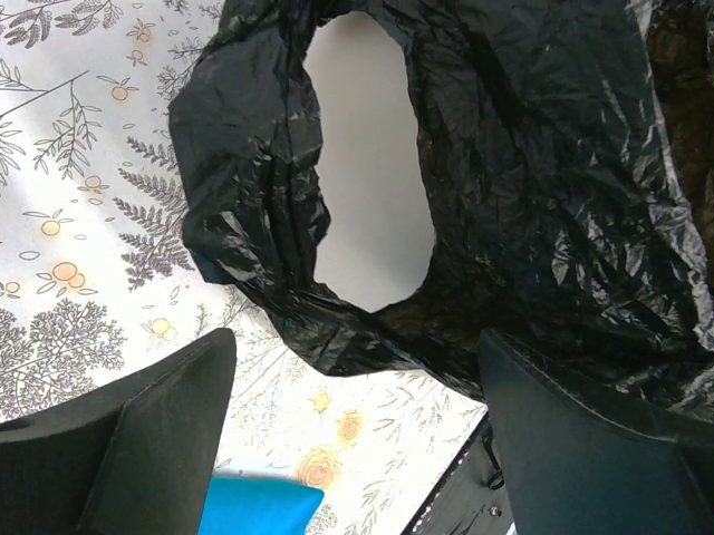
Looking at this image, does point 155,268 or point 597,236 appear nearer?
point 597,236

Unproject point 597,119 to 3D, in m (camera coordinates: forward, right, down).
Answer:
(0.100, 0.051, -0.031)

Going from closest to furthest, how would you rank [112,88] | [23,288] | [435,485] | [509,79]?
1. [509,79]
2. [23,288]
3. [112,88]
4. [435,485]

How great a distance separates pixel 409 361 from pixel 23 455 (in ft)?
0.383

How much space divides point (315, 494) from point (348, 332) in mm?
228

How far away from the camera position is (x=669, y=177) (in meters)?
0.098

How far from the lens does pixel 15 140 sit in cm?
24.9

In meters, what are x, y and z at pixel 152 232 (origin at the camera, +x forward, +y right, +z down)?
(0.290, -0.123, -0.021)

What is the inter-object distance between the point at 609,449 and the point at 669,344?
0.056 meters

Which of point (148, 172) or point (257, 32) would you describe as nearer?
point (257, 32)

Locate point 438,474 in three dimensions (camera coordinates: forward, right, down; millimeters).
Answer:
(443, 77, 193)

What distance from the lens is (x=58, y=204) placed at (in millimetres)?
260

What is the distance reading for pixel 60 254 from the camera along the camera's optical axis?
0.259 metres

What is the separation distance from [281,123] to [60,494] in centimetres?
8.7

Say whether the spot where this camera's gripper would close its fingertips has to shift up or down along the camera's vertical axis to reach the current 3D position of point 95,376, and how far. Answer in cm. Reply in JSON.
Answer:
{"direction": "down", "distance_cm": 4.0}

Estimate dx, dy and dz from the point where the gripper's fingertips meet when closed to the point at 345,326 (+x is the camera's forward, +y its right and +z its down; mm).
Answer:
(3, -4, -2)

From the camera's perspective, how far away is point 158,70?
29.8 centimetres

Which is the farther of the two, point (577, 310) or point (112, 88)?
point (112, 88)

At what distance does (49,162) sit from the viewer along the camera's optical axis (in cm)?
25.8

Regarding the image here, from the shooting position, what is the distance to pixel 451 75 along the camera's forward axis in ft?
0.385

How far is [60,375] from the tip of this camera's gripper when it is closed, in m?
0.195

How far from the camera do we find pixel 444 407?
0.452m

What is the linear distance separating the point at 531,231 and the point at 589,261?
0.015m

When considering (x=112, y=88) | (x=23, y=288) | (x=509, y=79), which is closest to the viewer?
(x=509, y=79)

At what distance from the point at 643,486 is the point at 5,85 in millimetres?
311

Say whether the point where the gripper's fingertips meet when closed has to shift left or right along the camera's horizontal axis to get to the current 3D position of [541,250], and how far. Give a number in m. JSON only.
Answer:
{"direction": "right", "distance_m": 0.045}

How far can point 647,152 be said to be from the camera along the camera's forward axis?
0.319 ft
